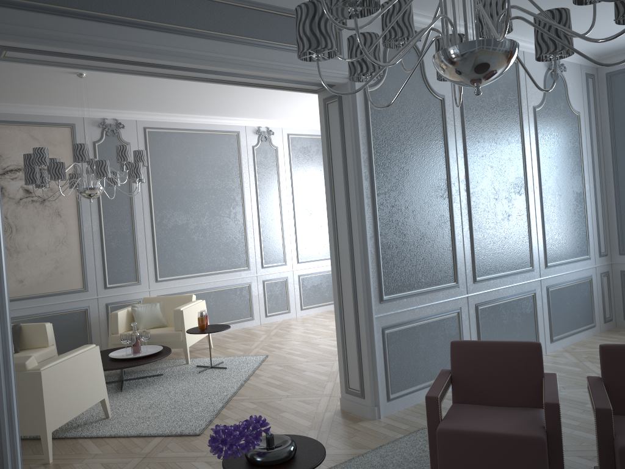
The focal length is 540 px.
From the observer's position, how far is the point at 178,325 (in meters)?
5.36

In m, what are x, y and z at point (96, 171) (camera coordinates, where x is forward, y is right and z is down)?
(4.29, -1.71, -0.43)

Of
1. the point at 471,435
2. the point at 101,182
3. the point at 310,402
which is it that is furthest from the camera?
the point at 101,182

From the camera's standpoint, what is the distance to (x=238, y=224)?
710cm

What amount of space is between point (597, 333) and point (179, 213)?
15.7 ft

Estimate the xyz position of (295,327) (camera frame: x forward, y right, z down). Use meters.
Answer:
(6.88, -0.21, 1.29)

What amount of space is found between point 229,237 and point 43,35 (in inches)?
185

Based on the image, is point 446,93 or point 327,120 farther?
point 446,93

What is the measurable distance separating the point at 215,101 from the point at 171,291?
231 centimetres

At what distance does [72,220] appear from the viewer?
231 inches

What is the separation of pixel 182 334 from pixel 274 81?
3.04 metres

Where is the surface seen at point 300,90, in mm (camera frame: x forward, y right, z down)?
(3555, -78, -882)

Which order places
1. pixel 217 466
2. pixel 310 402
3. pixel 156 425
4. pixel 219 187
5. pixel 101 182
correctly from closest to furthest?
1. pixel 217 466
2. pixel 156 425
3. pixel 310 402
4. pixel 101 182
5. pixel 219 187

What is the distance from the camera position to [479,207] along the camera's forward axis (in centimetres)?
426

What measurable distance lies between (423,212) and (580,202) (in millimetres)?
2236

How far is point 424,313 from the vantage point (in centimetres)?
383

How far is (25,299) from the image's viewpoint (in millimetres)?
5566

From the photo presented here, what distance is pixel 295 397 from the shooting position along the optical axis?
4.08m

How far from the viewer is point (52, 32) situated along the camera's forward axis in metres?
2.42

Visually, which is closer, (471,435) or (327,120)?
(471,435)

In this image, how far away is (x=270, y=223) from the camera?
7396mm

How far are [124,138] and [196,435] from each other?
390 cm

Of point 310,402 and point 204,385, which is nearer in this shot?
point 310,402
